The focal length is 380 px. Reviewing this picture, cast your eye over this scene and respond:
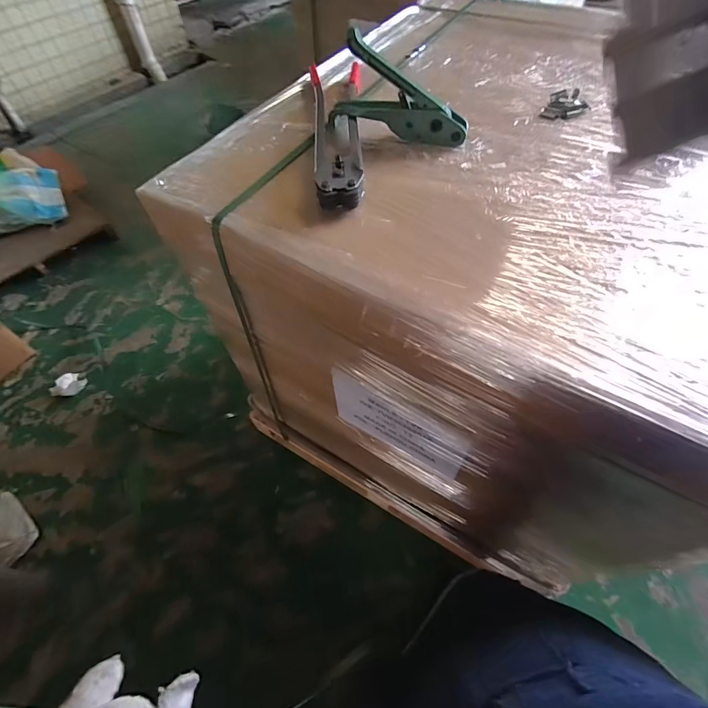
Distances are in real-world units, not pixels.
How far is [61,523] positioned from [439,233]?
1442 millimetres

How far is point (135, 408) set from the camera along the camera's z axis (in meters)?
1.485

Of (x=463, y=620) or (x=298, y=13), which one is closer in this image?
(x=463, y=620)

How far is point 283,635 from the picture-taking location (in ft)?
3.629

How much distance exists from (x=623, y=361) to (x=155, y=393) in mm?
1590

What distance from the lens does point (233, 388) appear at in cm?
153.9

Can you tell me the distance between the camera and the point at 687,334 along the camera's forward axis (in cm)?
45.0

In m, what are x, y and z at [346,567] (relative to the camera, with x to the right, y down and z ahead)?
(-0.023, 0.679, 1.204)

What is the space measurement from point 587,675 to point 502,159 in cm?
69.4

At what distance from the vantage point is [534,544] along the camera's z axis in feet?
2.819

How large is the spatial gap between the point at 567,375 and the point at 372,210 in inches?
14.99

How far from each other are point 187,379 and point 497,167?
1.406 m

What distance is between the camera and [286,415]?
3.839 feet

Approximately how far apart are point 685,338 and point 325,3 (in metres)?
2.218

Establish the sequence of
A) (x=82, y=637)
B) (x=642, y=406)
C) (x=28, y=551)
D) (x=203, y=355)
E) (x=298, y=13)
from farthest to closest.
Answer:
(x=298, y=13) → (x=203, y=355) → (x=28, y=551) → (x=82, y=637) → (x=642, y=406)

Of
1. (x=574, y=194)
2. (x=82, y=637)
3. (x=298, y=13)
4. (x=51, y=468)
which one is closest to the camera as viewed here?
(x=574, y=194)

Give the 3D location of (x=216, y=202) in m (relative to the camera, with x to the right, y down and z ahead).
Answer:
(-0.230, -0.254, 0.633)

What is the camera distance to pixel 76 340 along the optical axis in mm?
1652

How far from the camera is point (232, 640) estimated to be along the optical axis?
1.087m

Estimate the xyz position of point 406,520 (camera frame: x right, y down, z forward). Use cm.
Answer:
(16.7, 52.4, 119.5)

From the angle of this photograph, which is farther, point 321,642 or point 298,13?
point 298,13

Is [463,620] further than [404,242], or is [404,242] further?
[463,620]

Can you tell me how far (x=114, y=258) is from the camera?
205.4 centimetres
